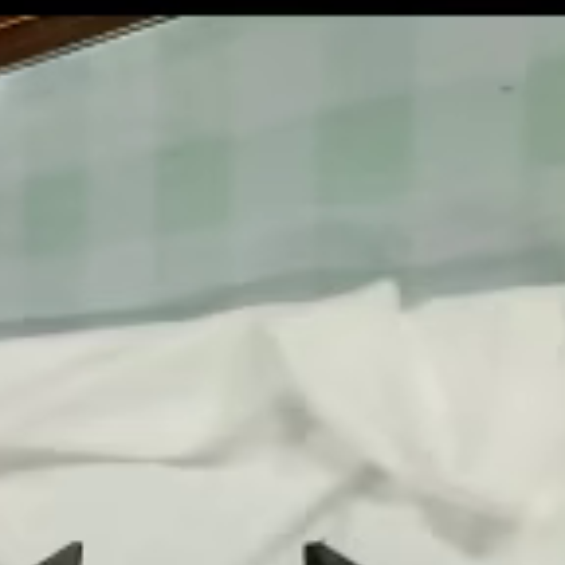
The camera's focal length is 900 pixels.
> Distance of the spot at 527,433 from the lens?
Roughly 32.0 centimetres
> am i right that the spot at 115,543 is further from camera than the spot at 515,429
Yep
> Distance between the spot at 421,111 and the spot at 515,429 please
Roughly 12.3 centimetres
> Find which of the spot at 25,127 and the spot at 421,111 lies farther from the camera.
The spot at 25,127
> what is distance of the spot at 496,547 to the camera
Roughly 31.8 centimetres
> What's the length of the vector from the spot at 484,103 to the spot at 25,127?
Roughly 22.6 centimetres
